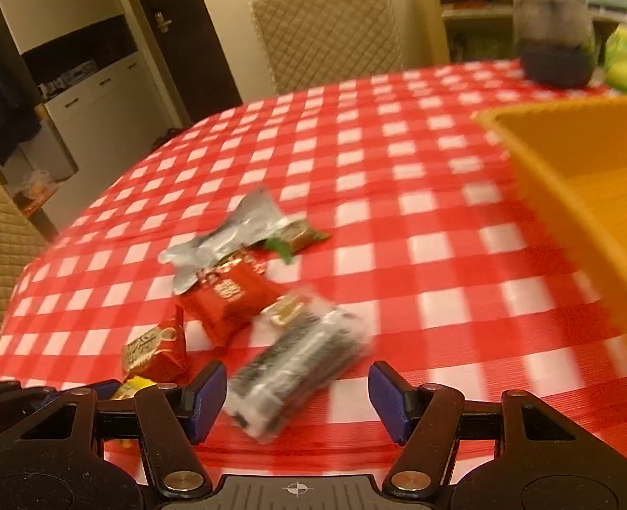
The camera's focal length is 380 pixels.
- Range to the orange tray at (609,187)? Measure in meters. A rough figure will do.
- Approx. 0.26 m.
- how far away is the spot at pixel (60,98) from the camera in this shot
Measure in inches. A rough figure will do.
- Approx. 72 in.
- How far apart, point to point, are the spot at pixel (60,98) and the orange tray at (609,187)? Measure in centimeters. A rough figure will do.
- Approx. 253 cm.
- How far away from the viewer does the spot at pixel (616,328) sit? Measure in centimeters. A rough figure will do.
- Approx. 17 cm.
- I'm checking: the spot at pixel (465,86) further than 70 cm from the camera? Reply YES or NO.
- NO.
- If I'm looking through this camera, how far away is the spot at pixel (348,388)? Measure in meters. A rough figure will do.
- Approx. 0.20 m.
